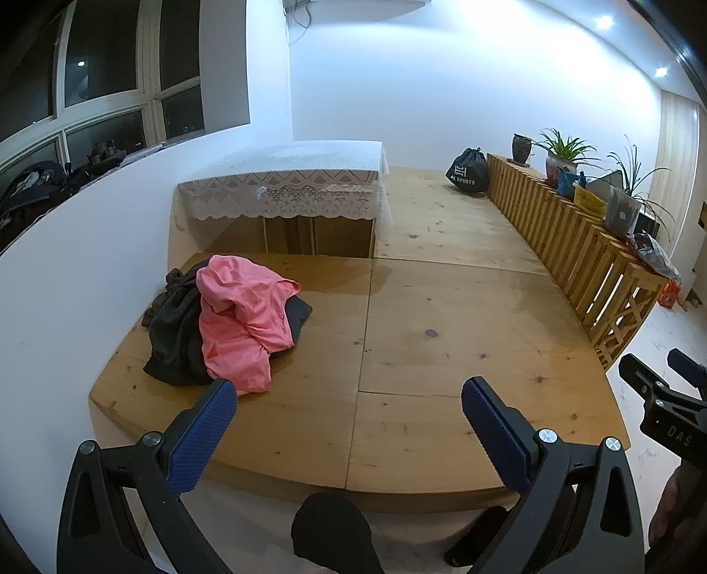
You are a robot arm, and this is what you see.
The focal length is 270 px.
How far back from the lens is the spot at pixel (x=356, y=103)? Roughly is fine.
1.51 m
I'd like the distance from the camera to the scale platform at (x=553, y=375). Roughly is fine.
not visible
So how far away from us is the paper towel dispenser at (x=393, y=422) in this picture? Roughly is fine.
not in frame
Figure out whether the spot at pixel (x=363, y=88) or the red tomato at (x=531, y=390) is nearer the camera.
not in the image
Is the spot at pixel (x=423, y=225) more distant from the camera than 2 m? Reply YES or NO.
NO
Does this frame include the crumpled pink garment? Reply YES or NO.
YES
